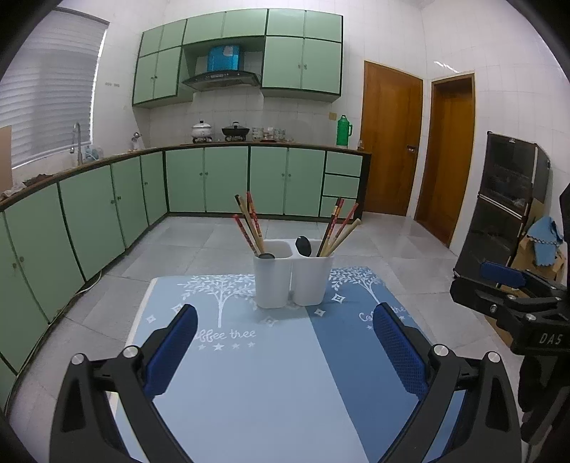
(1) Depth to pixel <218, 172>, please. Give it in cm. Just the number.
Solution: 205
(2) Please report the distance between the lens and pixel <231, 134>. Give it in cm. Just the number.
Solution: 208
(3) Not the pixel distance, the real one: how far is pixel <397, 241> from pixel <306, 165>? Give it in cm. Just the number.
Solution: 119
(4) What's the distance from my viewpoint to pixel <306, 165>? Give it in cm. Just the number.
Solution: 202
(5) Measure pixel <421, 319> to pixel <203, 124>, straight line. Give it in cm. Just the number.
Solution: 262
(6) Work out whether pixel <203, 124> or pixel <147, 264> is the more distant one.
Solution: pixel <203, 124>
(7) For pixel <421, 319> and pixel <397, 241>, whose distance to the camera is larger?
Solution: pixel <397, 241>
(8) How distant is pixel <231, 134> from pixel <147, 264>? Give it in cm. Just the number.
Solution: 155
